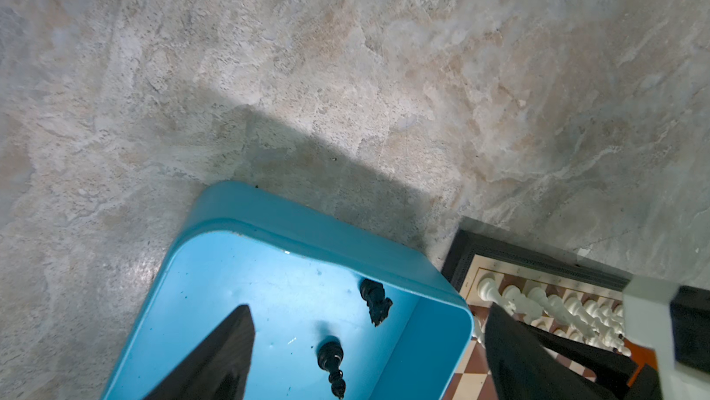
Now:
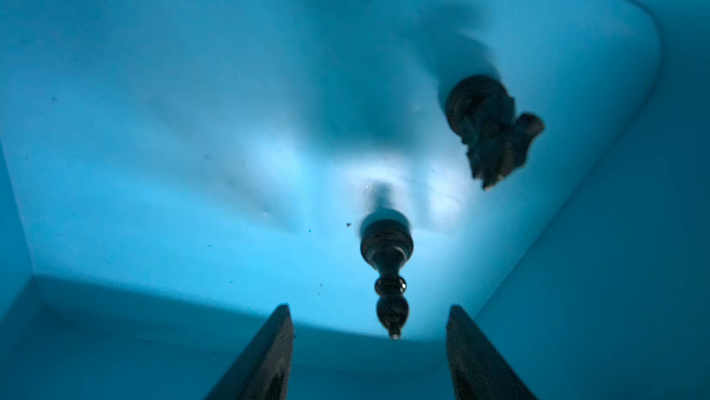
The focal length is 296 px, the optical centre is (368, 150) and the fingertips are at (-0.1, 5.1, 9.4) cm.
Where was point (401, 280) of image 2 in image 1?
[340, 372]
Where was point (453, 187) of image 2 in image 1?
[361, 322]
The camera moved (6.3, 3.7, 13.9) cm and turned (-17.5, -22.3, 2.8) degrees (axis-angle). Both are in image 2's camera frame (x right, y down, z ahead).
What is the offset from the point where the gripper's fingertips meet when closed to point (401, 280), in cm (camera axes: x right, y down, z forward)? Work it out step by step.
Same point in image 1: (340, 372)
Lens distortion: small
With the camera's turn undone = (340, 372) rotated by (17.5, 22.3, -2.8) degrees = (462, 258)
Disparity in x = 462 - 401 = 61 px
Pixels from centre = 462 - 368 = 94 px
Depth = (focal length · move right - pixels from centre · move ahead) / disparity = (296 · 6.3 - 94 · 13.9) / 61 = (1864.8 - 1306.6) / 61 = 558.2 / 61 = 9.2 cm
Right of the camera ≈ 1.0 cm
Down from the camera ≈ 3.8 cm
Offset = (right, down, depth) - fingertips = (1.0, 3.8, 9.2) - (-0.1, 5.1, 9.4) = (1.1, -1.3, -0.2) cm
Between the fingers? maybe
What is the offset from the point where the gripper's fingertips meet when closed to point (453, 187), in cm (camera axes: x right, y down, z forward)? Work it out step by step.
Same point in image 1: (361, 322)
Lens distortion: small, but non-square pixels can throw off triangulation
Depth ≈ 10.2 cm
Right of the camera = (x - centre x) · depth / focal length = (453 - 368) · 10.2 / 296 = 2.9 cm
Down from the camera = (y - centre y) · depth / focal length = (187 - 150) · 10.2 / 296 = 1.3 cm
Offset = (right, down, depth) - fingertips = (2.9, 1.3, 10.2) - (-0.1, 5.1, 9.4) = (3.0, -3.8, 0.8) cm
Between the fingers? no
